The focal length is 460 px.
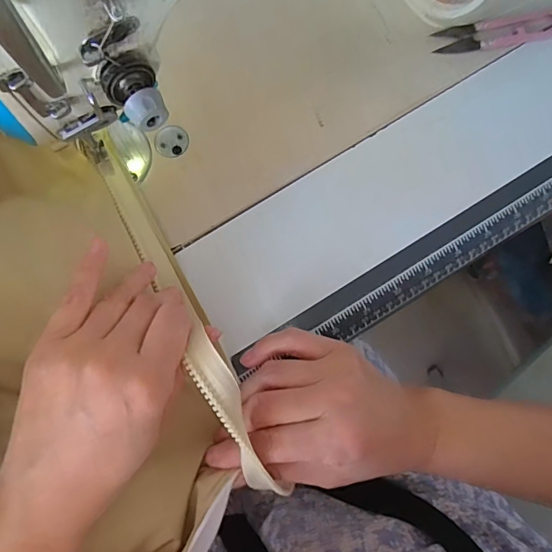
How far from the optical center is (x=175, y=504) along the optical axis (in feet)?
0.862

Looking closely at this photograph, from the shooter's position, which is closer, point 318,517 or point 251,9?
point 251,9

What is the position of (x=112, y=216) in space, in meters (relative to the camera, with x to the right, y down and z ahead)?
(-0.109, -0.039, 0.302)

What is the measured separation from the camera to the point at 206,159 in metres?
0.340

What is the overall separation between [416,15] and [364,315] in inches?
9.27

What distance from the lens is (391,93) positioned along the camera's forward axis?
353mm

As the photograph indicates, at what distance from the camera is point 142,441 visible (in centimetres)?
21.2

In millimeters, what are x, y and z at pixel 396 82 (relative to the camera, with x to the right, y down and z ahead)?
(91, -147, 355)

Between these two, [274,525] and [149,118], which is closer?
[149,118]

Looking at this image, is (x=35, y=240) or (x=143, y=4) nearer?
(x=143, y=4)

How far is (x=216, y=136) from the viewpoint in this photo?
0.344 m

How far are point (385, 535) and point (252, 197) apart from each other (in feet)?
0.925

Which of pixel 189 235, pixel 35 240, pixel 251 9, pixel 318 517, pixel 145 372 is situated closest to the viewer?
pixel 145 372

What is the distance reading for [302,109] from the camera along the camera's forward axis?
348 mm

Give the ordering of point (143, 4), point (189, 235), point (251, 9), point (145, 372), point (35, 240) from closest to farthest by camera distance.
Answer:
point (143, 4) → point (145, 372) → point (35, 240) → point (189, 235) → point (251, 9)

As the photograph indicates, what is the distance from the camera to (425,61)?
1.164ft

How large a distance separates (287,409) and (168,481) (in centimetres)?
8.4

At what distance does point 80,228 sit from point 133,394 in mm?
126

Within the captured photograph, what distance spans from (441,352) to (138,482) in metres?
0.849

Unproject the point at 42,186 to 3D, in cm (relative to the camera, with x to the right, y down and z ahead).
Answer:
(-15.7, -6.0, 30.2)

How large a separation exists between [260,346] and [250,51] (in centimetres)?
22.9

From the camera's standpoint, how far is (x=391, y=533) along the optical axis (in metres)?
0.370

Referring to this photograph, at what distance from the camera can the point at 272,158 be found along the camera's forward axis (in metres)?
0.340
